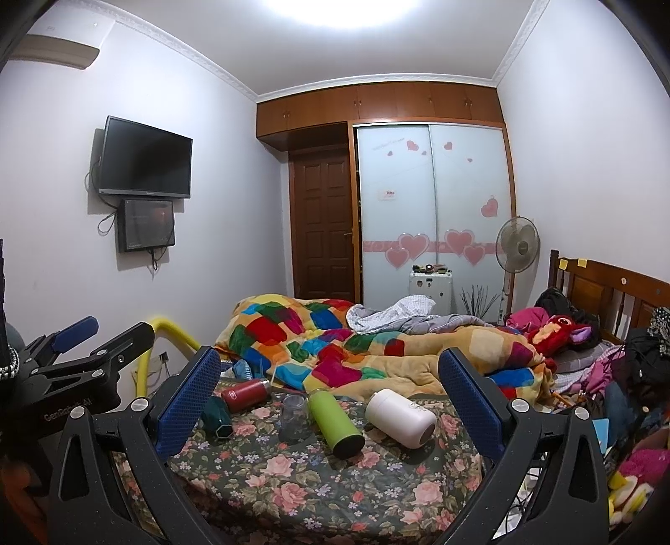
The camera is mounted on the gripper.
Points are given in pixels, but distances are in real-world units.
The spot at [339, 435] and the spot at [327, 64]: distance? They're about 2.56 m apart.
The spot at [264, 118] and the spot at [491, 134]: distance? They're about 2.30 m apart.
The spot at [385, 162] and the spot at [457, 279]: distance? They're about 1.24 m apart.
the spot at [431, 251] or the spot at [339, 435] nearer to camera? The spot at [339, 435] is closer.
